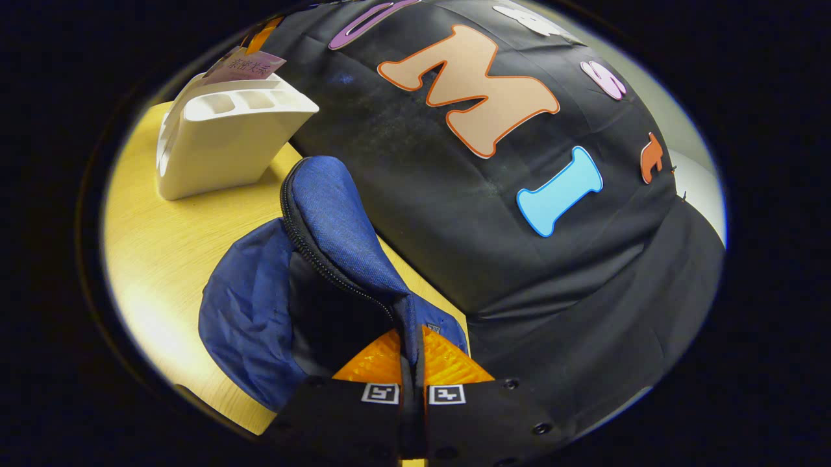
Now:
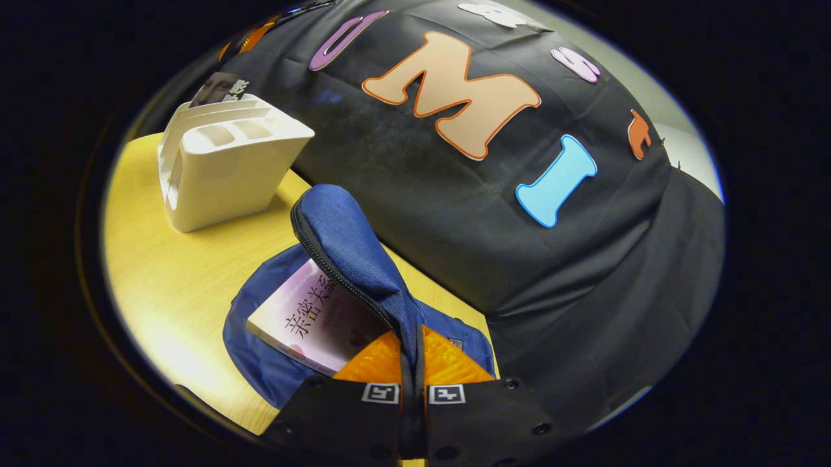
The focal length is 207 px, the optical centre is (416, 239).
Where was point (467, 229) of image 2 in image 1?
[461, 227]
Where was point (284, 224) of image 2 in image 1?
[271, 199]
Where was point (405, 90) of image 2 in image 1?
[421, 77]
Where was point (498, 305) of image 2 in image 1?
[481, 307]
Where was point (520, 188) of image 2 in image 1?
[522, 193]
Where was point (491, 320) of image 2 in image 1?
[472, 320]
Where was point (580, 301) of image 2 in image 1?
[562, 313]
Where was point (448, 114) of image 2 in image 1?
[461, 107]
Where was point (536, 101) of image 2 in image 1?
[555, 108]
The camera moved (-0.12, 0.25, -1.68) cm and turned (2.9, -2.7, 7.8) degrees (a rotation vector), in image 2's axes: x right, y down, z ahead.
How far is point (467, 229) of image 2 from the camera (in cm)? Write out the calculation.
Same point in image 1: (461, 227)
Lens distortion: small
Without the rotation = (461, 227) rotated by (-2.9, 2.7, -7.8) degrees = (470, 231)
Disparity in x = 470 - 467 = 3 px, too small to triangulate
Depth by eye: about 49.4 cm
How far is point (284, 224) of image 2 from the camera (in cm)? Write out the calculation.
Same point in image 1: (271, 199)
Lens distortion: too large to triangulate
Depth by eye: about 32.6 cm
